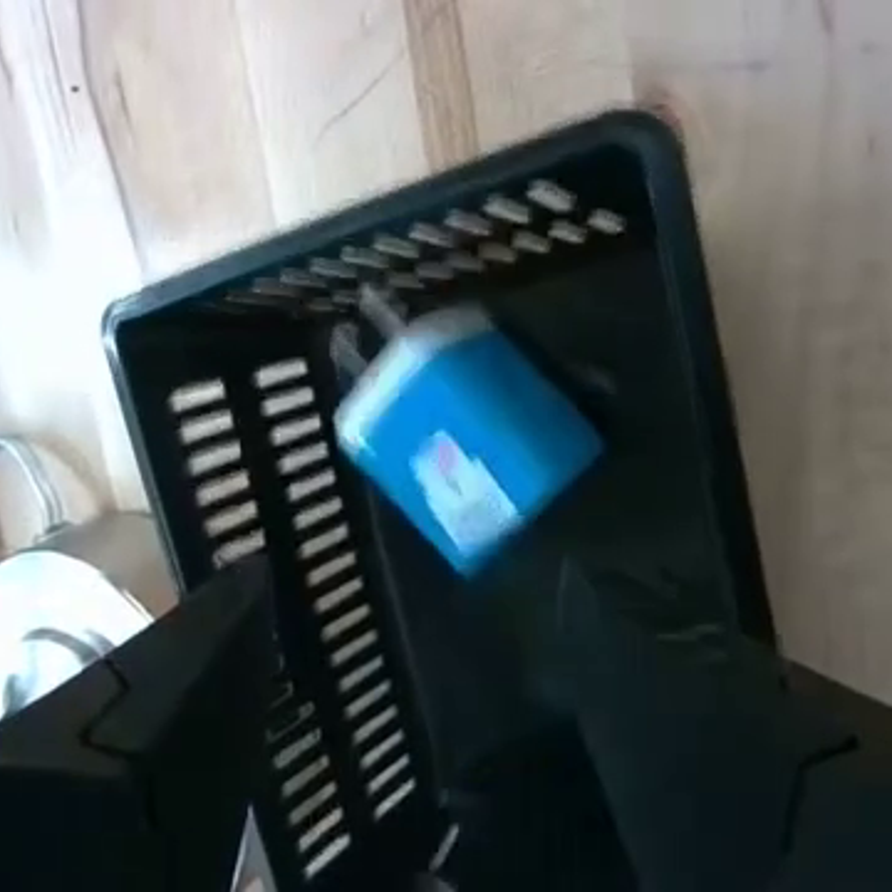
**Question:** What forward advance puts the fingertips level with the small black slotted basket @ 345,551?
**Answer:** 0.078m

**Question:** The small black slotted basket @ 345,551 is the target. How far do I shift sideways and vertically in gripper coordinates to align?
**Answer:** Left: 0.011m; down: 0.033m

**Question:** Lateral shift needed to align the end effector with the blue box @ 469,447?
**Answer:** Right: 0.012m

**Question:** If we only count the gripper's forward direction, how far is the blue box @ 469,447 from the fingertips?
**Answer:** 0.039m

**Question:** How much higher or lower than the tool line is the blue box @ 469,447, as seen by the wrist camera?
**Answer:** Up: 0.007m

